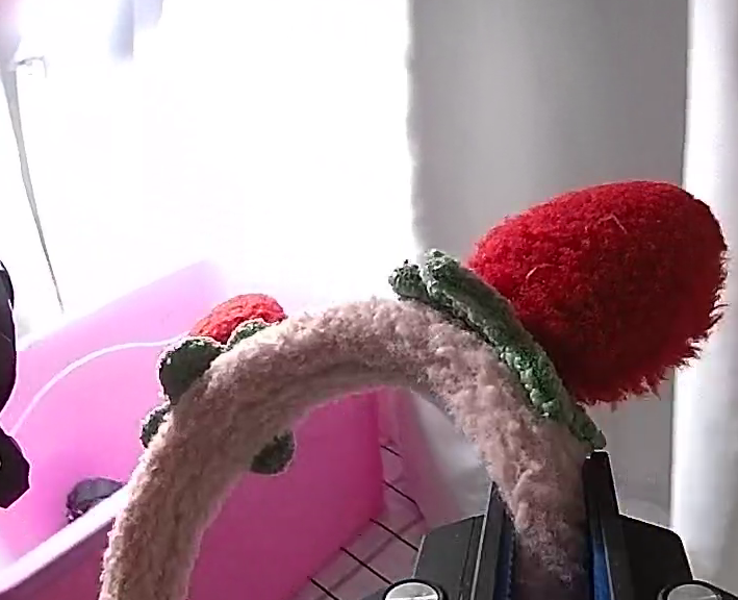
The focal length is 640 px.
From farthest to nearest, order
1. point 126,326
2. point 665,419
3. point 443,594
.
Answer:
point 126,326 → point 665,419 → point 443,594

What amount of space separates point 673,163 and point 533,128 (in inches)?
3.15

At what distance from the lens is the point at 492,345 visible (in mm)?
116

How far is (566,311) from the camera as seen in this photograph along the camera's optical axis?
0.122 m

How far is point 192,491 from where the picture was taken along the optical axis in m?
0.134

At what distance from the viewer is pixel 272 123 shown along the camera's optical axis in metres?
0.523

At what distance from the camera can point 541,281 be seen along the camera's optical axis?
126 mm

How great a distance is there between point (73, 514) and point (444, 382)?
19.37 inches

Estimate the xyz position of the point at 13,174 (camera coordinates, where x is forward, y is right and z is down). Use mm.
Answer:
(620, -401, -135)

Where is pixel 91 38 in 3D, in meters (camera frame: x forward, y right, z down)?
(0.620, -0.323, -0.279)

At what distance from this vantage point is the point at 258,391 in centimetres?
13.8

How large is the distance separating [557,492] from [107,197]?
706 millimetres

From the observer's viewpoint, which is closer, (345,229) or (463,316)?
(463,316)

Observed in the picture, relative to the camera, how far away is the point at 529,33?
0.306m

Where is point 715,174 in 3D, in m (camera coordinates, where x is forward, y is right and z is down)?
(0.207, 0.124, -0.048)

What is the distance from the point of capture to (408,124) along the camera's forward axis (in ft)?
1.054

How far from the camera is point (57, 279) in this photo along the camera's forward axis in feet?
2.198

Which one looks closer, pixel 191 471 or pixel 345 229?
pixel 191 471

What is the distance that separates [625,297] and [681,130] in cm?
19.6

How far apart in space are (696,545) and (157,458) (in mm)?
266

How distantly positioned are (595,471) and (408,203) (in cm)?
25.6

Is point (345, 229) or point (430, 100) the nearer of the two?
point (430, 100)

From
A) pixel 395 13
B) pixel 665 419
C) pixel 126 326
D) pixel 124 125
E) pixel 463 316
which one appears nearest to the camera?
pixel 463 316
